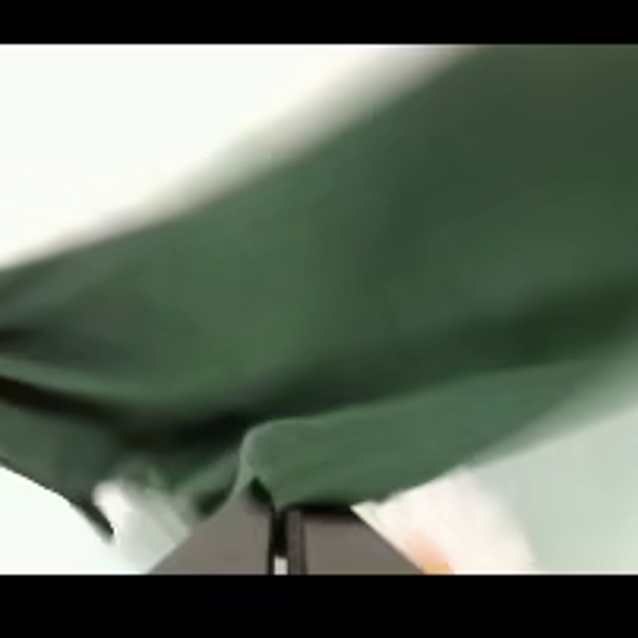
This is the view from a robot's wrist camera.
Let me know the depth of the spot at (213, 538). Answer in metres.
=> It's roughly 0.142 metres from the lens.
Find the depth of the spot at (623, 472). Answer in metres.
=> It's 0.273 metres away.
camera to the spot at (630, 421) distance pls
Answer in metres.
=> It's about 0.272 metres away.
How much distance separates the camera from the spot at (573, 487)? Answer in metres.
=> The spot at (573, 487) sits about 0.286 metres away.
What's the z-distance of the spot at (579, 487) from the camera? Answer in metres.
=> Around 0.285 metres.
the depth at the spot at (633, 434)? Answer in metres.
=> Estimated at 0.271 metres.
Let me know the depth of the spot at (626, 551). Answer in metres.
=> 0.272 metres, roughly.
